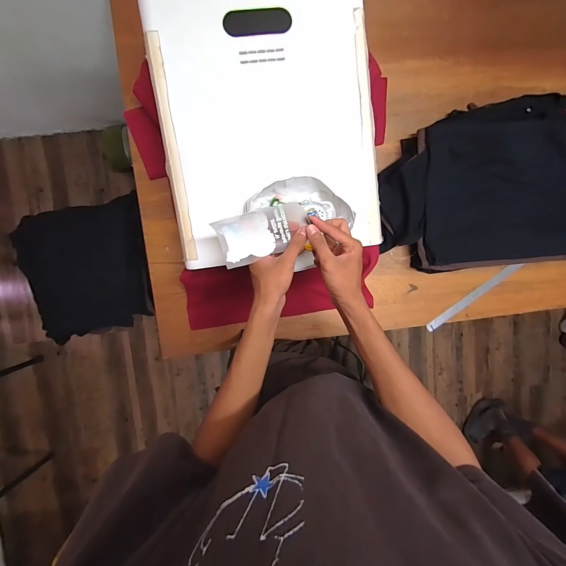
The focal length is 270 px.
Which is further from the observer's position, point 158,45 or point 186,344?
point 186,344

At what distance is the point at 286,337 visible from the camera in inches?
28.58

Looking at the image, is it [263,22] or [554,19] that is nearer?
[263,22]

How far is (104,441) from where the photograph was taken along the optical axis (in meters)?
1.529

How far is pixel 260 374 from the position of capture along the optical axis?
410mm

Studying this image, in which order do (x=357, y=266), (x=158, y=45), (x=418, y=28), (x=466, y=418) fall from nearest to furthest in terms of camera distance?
(x=357, y=266), (x=158, y=45), (x=418, y=28), (x=466, y=418)

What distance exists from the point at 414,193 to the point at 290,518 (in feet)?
2.190

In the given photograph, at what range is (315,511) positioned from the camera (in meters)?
0.218

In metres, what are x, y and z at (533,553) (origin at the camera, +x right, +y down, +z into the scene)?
(0.195, 0.211, 0.213)

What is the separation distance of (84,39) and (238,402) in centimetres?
189.8

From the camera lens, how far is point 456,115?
26.40 inches

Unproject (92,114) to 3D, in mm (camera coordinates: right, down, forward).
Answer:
(-1027, -909, 1474)

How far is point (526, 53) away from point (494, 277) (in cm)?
58.9

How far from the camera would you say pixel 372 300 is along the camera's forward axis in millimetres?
731

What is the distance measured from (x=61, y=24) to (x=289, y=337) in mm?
1790

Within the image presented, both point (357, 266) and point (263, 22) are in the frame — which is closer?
point (357, 266)

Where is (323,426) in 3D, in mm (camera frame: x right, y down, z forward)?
(46, 163, 312)

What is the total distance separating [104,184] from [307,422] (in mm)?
1598

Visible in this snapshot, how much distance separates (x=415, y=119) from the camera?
0.687m

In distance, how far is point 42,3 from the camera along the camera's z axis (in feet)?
4.100

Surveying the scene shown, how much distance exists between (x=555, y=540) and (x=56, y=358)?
6.092ft

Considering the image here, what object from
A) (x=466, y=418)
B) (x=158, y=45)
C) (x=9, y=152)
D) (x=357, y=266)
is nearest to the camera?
(x=357, y=266)

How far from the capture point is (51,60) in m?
1.307
